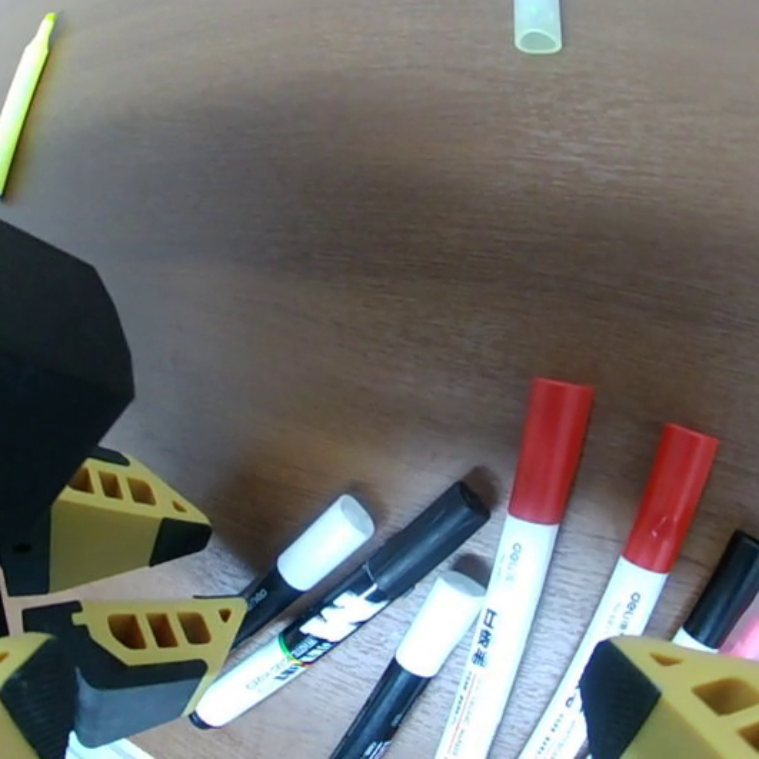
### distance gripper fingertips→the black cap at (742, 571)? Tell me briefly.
Close to 0.107 meters.

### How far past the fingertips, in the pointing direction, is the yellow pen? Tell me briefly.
Close to 0.257 meters.

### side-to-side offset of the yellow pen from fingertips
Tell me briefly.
Something like 0.201 meters to the left.

